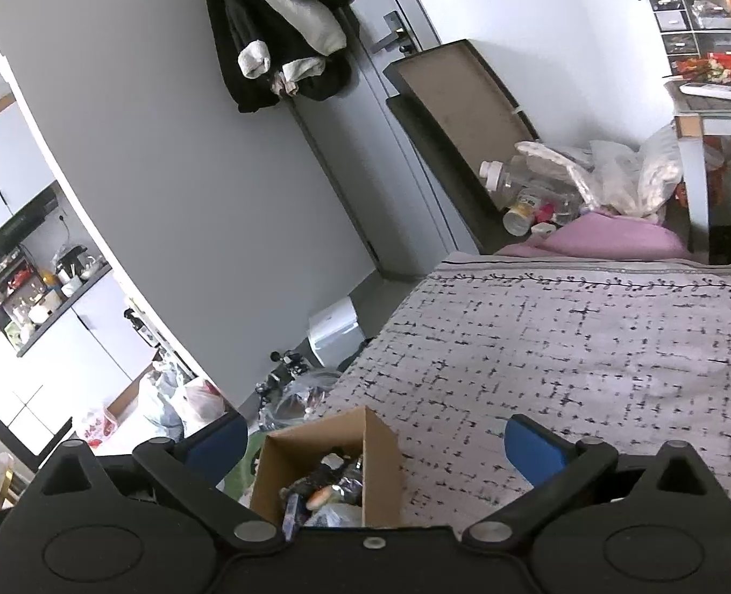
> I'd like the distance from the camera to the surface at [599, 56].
71.9 centimetres
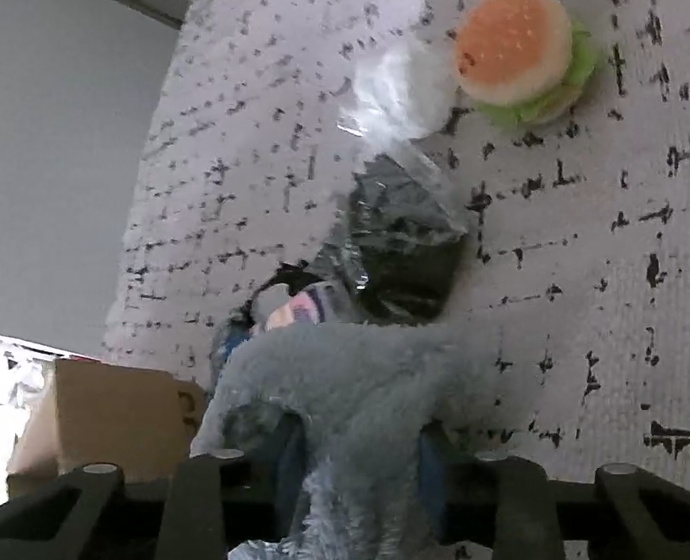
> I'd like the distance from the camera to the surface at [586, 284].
17.1 centimetres
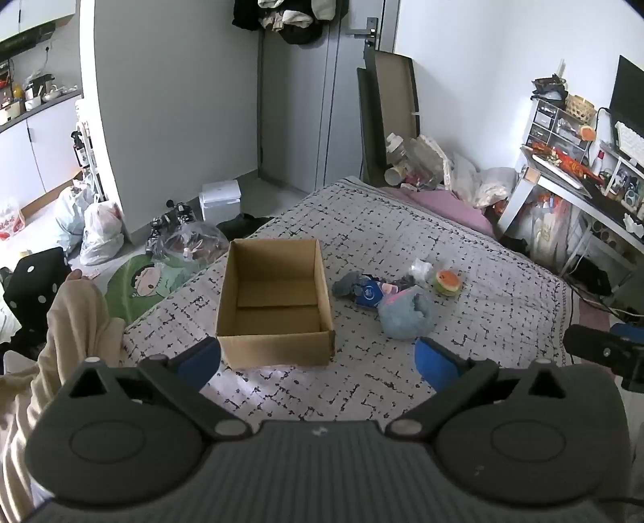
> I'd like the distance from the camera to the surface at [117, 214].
119.6 centimetres
